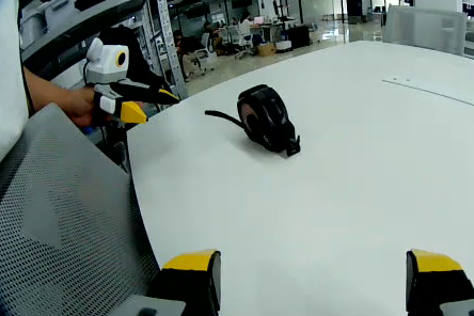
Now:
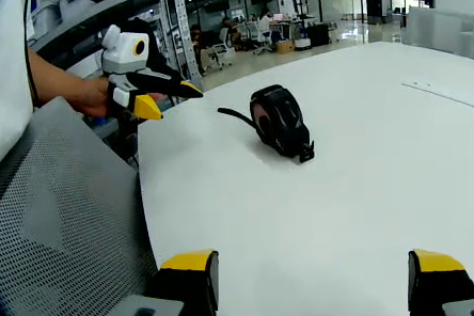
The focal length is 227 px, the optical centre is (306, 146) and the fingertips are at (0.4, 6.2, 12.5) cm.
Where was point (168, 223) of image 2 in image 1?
[162, 222]
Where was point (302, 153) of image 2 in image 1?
[289, 148]
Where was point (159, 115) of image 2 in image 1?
[145, 119]
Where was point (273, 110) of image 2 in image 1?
[260, 108]
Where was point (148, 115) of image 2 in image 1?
[136, 120]
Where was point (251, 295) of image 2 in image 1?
[250, 294]
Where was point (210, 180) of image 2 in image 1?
[203, 178]
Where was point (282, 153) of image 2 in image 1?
[269, 148]
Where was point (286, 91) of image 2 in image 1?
[271, 90]
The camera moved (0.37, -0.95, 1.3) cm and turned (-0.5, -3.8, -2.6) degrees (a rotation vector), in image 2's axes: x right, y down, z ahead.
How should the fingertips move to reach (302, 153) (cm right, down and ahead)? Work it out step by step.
In image 1: (289, 148)
Lens distortion: small
Without the rotation = (289, 148) rotated by (0.5, 3.8, 2.6) degrees = (304, 146)
Disparity in y = 146 - 153 = -7 px, too small to triangulate
Estimated depth ≈ 29.0 cm
Right of the camera = (x - centre x) * depth / focal length = (302 - 306) * 29.0 / 227 = -0.5 cm
Down from the camera = (y - centre y) * depth / focal length = (153 - 146) * 29.0 / 227 = 0.9 cm
From the fingertips = (right, down, depth) - fingertips = (-0.5, 0.9, 29.0) - (0.4, 6.2, 12.5) = (-0.9, -5.3, 16.5) cm
Is that point where the fingertips would close? no
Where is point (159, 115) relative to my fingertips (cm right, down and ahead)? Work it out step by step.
In image 1: (145, 119)
Lens distortion: too large to triangulate
Estimated depth ≈ 24.5 cm
Right of the camera ≈ -18.8 cm
Down from the camera ≈ -3.9 cm
From the fingertips = (right, down, depth) - fingertips = (-18.8, -3.9, 24.5) - (0.4, 6.2, 12.5) = (-19.2, -10.1, 12.0) cm
Is that point where the fingertips would close? no
